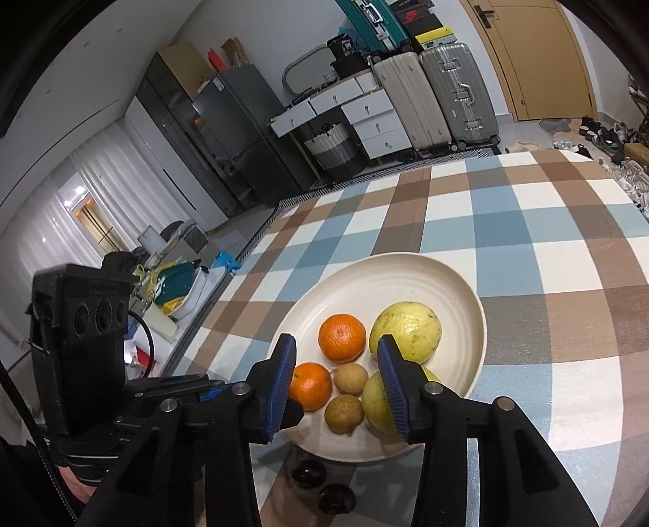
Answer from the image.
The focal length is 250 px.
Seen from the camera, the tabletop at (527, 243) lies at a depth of 20 cm.
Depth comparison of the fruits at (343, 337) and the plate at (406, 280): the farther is the plate.
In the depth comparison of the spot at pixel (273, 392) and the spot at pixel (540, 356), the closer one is the spot at pixel (273, 392).
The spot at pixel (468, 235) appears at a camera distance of 26 cm.
